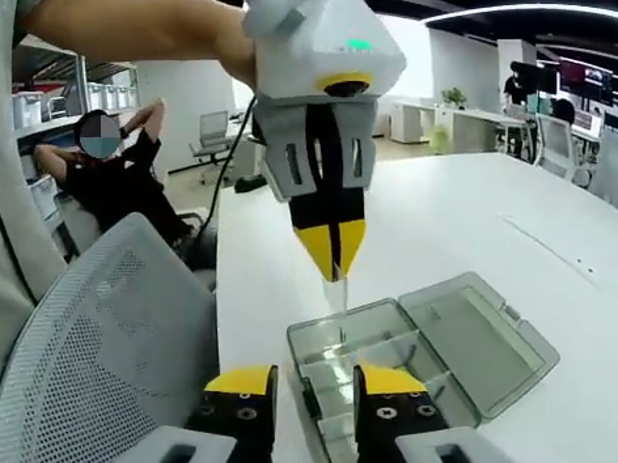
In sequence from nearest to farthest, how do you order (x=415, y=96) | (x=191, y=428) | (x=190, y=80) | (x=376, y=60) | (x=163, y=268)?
(x=191, y=428), (x=376, y=60), (x=163, y=268), (x=190, y=80), (x=415, y=96)

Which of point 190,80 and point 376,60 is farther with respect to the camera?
point 190,80

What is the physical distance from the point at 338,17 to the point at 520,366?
0.319 metres

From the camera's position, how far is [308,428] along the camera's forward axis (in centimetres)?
19.9

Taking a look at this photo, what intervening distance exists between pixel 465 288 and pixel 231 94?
4.361 meters

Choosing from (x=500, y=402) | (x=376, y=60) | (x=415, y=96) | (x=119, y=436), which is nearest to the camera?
(x=376, y=60)

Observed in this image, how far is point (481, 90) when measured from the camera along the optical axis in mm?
4387

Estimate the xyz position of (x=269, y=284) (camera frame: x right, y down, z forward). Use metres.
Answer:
(-0.057, 0.076, 0.389)

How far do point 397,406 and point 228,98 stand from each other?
4493 millimetres

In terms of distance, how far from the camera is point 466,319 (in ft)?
0.858

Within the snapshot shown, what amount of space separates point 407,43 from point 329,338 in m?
5.406

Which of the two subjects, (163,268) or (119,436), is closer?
(119,436)

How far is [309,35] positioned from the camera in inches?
3.70

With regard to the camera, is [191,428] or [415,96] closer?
[191,428]

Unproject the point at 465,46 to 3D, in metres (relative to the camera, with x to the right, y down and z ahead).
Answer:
(3.156, -3.782, 3.977)

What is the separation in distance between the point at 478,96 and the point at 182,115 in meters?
5.621

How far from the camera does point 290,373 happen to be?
0.255 metres

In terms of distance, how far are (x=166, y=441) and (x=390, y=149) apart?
14.517 feet

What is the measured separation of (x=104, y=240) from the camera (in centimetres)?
23.8

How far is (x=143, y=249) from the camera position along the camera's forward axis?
283mm

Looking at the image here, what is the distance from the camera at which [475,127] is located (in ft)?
10.911

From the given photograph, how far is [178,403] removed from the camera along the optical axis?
0.212 metres

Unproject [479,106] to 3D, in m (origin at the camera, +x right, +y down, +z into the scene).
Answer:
(3.547, -2.637, 4.521)
